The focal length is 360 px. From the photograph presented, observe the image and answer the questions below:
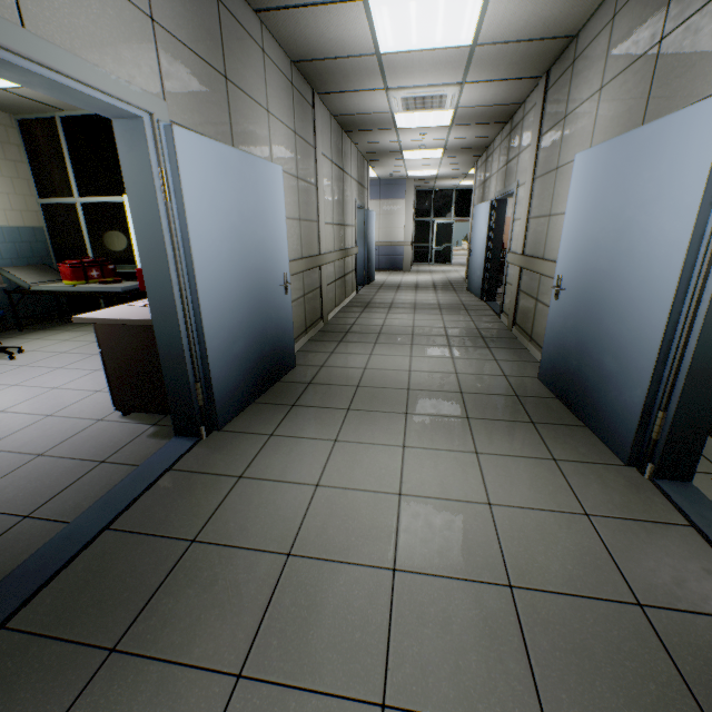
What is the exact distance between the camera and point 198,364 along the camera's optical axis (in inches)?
99.1

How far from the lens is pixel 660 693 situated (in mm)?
1176

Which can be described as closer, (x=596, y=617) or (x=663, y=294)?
(x=596, y=617)

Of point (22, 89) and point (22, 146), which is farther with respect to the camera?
point (22, 146)

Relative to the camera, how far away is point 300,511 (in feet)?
6.45

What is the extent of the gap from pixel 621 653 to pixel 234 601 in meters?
1.48

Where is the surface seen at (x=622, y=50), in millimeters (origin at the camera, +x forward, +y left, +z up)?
(2727, -2041, 2339)

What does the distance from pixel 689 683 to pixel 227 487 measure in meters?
2.15

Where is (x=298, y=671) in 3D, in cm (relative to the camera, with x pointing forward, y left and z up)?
(125, 20, -110)

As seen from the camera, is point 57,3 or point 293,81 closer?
point 57,3

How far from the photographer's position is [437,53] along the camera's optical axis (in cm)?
389

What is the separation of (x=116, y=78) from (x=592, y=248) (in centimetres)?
315

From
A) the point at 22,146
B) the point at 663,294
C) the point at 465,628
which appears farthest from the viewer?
the point at 22,146

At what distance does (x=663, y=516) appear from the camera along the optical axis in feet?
6.24

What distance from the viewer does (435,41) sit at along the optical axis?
3.64m

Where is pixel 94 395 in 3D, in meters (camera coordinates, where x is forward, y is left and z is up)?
(3.41, 2.51, -0.38)

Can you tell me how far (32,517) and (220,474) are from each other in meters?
0.96

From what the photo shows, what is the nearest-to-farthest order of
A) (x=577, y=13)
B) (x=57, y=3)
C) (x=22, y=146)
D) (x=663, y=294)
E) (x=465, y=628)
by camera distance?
(x=465, y=628) < (x=57, y=3) < (x=663, y=294) < (x=577, y=13) < (x=22, y=146)

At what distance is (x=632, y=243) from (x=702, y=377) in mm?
899

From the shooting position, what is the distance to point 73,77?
155cm

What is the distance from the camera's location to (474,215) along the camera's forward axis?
850 centimetres

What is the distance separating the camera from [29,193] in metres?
6.02

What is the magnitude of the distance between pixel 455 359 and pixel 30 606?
3.91m
